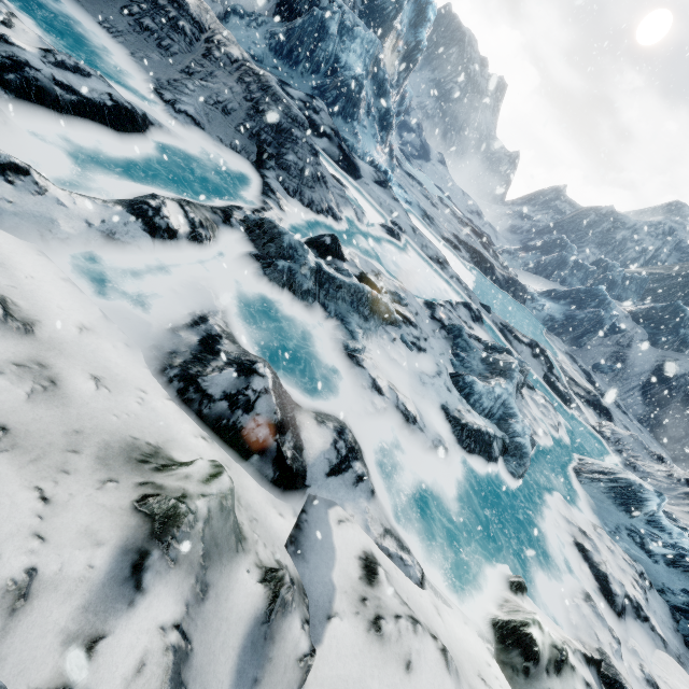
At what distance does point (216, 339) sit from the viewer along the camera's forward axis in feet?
13.8

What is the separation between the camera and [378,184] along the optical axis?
18.2 metres

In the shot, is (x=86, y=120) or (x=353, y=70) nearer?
(x=86, y=120)

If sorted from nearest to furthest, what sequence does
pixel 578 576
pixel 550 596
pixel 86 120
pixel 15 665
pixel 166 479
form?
1. pixel 15 665
2. pixel 166 479
3. pixel 86 120
4. pixel 550 596
5. pixel 578 576

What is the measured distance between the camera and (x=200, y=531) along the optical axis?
2.14 m

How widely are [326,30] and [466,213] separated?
172 feet

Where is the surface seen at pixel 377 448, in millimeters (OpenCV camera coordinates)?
(529, 1674, 5551)

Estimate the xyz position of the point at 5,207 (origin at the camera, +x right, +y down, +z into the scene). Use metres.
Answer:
(-3.54, -1.43, 3.60)

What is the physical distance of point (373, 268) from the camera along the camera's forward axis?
10.0 metres

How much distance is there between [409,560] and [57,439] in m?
3.86

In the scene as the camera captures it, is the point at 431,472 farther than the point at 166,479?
Yes

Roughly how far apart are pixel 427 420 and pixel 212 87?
10131mm

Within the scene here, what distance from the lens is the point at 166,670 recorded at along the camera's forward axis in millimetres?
1654

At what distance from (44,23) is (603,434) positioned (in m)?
24.8

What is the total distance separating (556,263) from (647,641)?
1844 inches

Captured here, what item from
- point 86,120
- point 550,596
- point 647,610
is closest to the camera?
point 86,120

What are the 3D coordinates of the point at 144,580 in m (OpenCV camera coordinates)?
(-1.06, 1.25, 1.82)

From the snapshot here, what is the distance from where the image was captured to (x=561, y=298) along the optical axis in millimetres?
36031

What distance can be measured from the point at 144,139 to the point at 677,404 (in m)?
43.9

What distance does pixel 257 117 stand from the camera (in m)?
9.50

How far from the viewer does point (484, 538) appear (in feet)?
20.2

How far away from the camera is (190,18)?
9.62 m

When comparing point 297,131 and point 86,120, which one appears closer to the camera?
point 86,120
